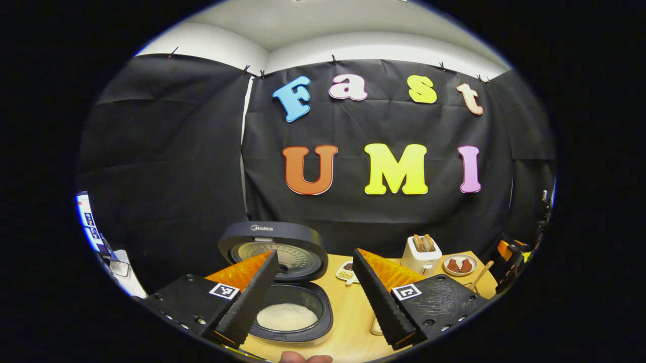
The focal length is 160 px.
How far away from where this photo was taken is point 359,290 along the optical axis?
0.448m

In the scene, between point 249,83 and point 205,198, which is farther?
point 249,83

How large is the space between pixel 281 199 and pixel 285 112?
597 millimetres

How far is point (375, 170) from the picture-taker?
0.780 m

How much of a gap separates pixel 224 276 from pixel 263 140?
37.51 inches

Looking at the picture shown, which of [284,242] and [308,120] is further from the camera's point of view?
[308,120]

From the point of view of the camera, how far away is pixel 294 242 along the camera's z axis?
233 mm

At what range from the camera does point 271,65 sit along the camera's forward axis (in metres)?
0.876

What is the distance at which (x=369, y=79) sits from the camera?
715 mm

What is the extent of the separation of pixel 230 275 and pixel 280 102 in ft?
3.450

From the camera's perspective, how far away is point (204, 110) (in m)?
0.630

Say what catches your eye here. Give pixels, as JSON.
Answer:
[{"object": "rice cooker", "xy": [290, 312]}]

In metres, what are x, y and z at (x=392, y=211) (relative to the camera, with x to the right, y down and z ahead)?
(0.361, 0.161, 0.762)

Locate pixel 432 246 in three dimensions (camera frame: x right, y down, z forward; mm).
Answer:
(411, 268, 457)

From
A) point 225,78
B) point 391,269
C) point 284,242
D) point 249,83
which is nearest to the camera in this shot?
point 391,269

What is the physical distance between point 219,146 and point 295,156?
0.459 metres

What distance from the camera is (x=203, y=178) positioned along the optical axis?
0.691 meters

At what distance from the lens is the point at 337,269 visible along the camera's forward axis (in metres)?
0.594
